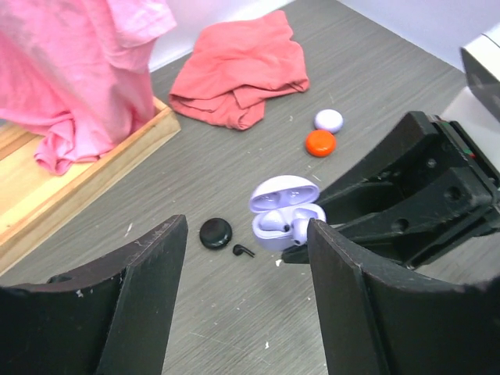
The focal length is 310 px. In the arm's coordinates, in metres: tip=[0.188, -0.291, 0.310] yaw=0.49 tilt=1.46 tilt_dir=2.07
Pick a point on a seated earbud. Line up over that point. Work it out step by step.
Seated earbud: at (273, 220)
Where the gripper would land: (265, 326)
Gap right in the image ≈ 0.014 m
Gap up in the image ≈ 0.023 m
Image right, in the arm's axes = (cos(yaw), sin(yaw)) = (cos(0.49), sin(0.49)) = (0.882, 0.471)
Image up, in the arm's axes = (-sin(yaw), cos(yaw)) = (-0.471, 0.882)
Move = gap right · image right + gap up · image up = 0.014 · (0.882, 0.471) + 0.023 · (-0.471, 0.882) = (0.002, 0.027) m
Target = tip + move = (0.188, -0.291) + (0.002, 0.027) = (0.190, -0.264) m
Distance to move = √(0.002² + 0.027²) = 0.027 m
Already lined up (within 0.02 m)? 0.027 ≥ 0.02, so no
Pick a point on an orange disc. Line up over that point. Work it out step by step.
Orange disc: at (320, 141)
Where the gripper would land: (265, 326)
Gap right in the image ≈ 0.099 m
Gap up in the image ≈ 0.277 m
Image right, in the arm's axes = (cos(yaw), sin(yaw)) = (cos(0.49), sin(0.49)) = (0.882, 0.471)
Image up, in the arm's axes = (-sin(yaw), cos(yaw)) = (-0.471, 0.882)
Move = gap right · image right + gap up · image up = 0.099 · (0.882, 0.471) + 0.277 · (-0.471, 0.882) = (-0.043, 0.291) m
Target = tip + move = (0.188, -0.291) + (-0.043, 0.291) = (0.145, 0.000) m
Distance to move = √((-0.043)² + 0.291²) = 0.294 m
Already lined up (within 0.02 m)? 0.294 ≥ 0.02, so no
